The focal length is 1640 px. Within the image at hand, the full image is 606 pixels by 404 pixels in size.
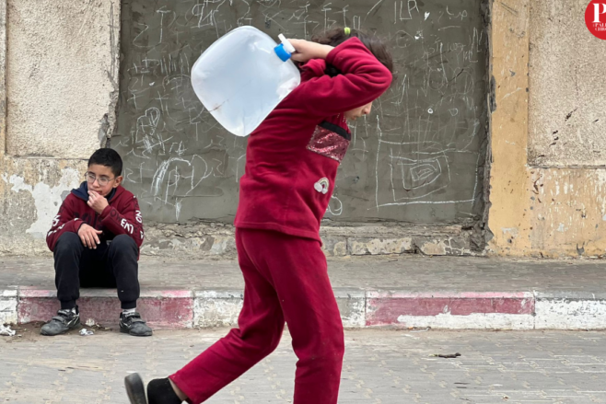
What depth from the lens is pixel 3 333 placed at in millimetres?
10362

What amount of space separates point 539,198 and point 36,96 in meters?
4.64

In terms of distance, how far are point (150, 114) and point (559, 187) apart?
379 cm

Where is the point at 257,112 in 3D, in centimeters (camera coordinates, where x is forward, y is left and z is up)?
(543, 15, 30)

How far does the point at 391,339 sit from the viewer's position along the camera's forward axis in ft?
34.8

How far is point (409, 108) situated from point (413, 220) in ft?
3.46

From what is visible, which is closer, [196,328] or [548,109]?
[196,328]

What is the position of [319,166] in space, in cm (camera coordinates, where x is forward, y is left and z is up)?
(539, -5, 12)

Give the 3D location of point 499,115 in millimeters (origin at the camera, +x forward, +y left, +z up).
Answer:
(15038, -1806, 795)

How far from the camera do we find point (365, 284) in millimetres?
12045

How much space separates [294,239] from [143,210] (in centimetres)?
965

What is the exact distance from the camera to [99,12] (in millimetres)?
14362

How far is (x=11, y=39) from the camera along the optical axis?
46.5ft

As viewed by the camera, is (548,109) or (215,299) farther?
(548,109)

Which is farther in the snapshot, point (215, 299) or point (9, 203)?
point (9, 203)

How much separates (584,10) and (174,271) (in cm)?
486

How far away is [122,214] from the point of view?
10492mm

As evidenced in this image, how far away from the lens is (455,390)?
7993mm

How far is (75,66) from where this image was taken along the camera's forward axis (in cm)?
1434

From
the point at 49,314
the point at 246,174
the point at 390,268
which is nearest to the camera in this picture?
the point at 246,174

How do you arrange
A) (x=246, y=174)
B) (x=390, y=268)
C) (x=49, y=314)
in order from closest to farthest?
(x=246, y=174), (x=49, y=314), (x=390, y=268)

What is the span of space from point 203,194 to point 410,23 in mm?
2470

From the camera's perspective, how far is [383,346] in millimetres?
10108
